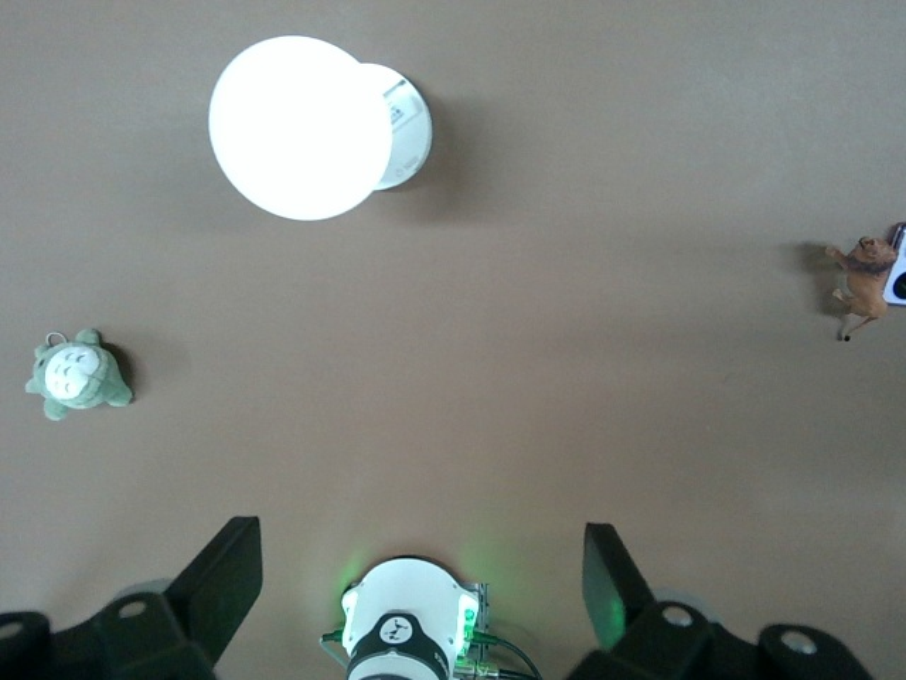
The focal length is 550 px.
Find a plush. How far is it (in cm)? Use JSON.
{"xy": [77, 374], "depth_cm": 61.0}
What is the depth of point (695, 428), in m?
0.66
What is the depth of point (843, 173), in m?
0.56
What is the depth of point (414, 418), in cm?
67.4
